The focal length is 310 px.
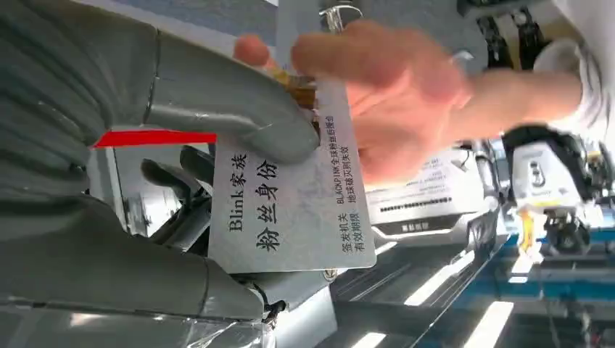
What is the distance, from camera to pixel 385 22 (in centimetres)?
235.3

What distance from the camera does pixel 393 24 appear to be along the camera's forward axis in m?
2.416

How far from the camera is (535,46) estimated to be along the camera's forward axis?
5.545 feet

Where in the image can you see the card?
[290, 209]

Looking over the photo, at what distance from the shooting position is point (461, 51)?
3.373 metres
